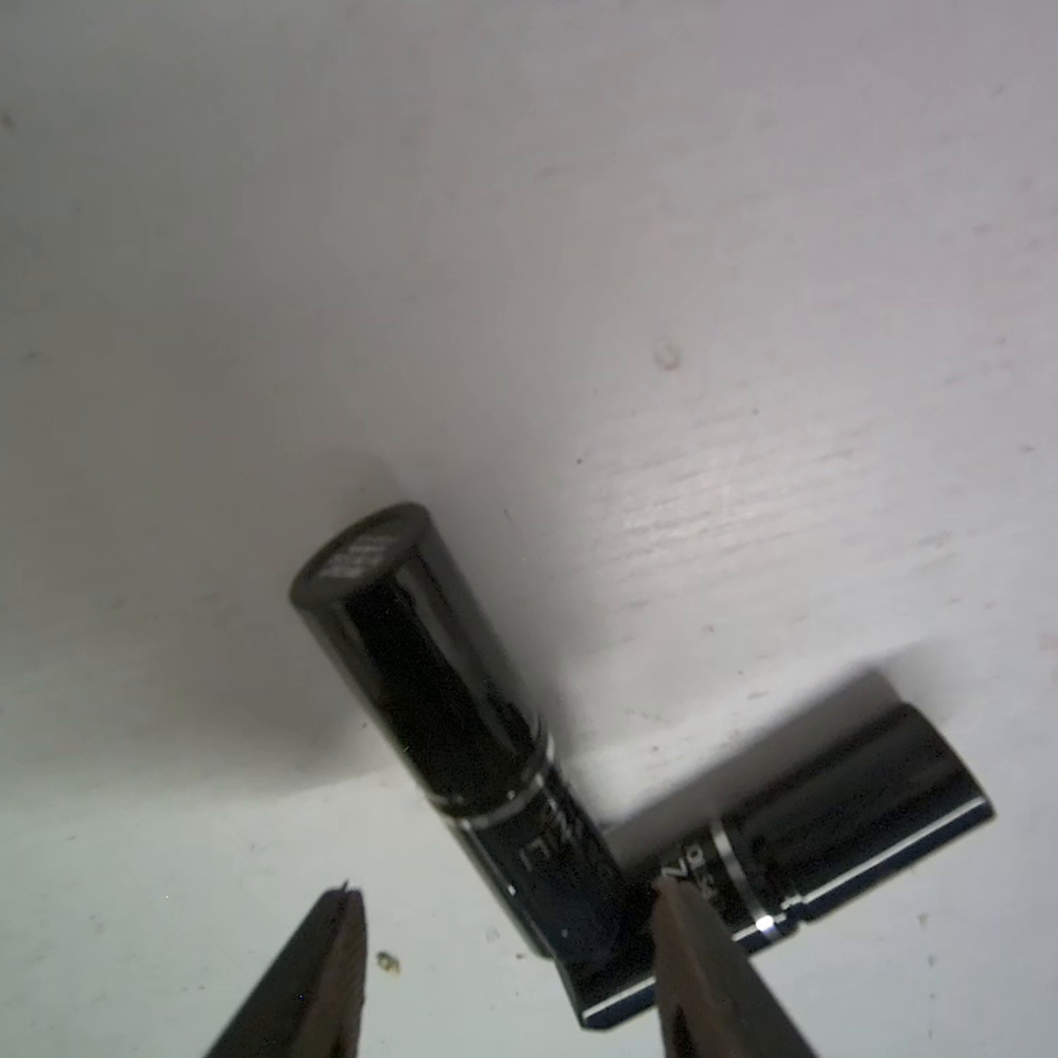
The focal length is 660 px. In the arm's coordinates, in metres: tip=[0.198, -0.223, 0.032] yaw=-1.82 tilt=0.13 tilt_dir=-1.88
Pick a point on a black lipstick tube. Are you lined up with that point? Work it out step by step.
Black lipstick tube: pixel (379, 595)
Spot straight below the gripper: (510, 882)
Offset right in the image ≈ -0.015 m
Offset up in the image ≈ 0.048 m
Image right, in the arm's axes = (cos(yaw), sin(yaw)) = (cos(-1.82), sin(-1.82)) = (-0.247, -0.969)
Image up, in the arm's axes = (-sin(yaw), cos(yaw)) = (0.969, -0.247)
Move = offset right × image right + offset up × image up = -0.015 × (-0.247, -0.969) + 0.048 × (0.969, -0.247) = (0.050, 0.003) m
New position = tip + move = (0.198, -0.223) + (0.050, 0.003) = (0.248, -0.220) m
Length of the move = √(0.050² + 0.003²) = 0.050 m
Lined up (within 0.02 m)? 0.050 ≥ 0.02, so no
